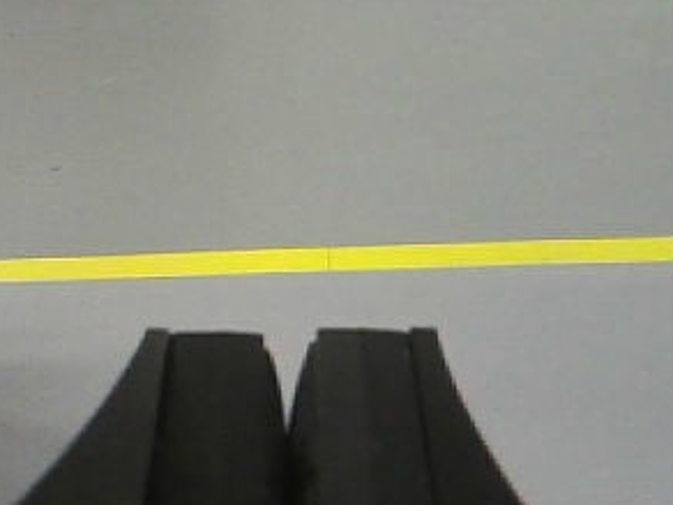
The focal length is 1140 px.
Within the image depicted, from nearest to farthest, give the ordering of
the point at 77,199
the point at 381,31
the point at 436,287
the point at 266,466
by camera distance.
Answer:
the point at 266,466 < the point at 436,287 < the point at 77,199 < the point at 381,31

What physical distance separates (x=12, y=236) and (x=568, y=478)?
888 millimetres

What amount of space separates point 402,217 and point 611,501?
0.572 m

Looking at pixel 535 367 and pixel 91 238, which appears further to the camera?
pixel 91 238

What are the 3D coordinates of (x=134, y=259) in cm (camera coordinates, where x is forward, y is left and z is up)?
(165.5, 29.2, -1.0)

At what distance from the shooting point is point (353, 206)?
1.735 m

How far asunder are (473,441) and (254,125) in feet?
6.094

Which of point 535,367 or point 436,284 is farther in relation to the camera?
point 436,284

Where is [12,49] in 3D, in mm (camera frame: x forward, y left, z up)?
(2227, 645, 402)

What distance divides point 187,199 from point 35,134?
364mm

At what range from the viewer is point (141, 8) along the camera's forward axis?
236.3 centimetres

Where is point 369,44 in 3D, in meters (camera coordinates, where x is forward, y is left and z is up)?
(2.167, -0.064, 0.397)

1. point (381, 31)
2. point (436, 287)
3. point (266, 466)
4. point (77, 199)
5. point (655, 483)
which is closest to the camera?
point (266, 466)

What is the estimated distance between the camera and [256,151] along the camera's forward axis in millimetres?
1879

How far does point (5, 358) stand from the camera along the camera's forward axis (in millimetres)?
1493

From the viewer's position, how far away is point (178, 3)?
2.363 m

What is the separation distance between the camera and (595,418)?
4.481ft

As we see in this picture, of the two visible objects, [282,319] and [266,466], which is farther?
[282,319]

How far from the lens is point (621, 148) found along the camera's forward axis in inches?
72.20

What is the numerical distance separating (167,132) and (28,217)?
12.01 inches

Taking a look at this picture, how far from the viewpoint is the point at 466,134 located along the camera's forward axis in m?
1.889

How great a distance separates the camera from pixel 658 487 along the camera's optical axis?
1.283 metres

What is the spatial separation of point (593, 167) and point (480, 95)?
0.281 meters
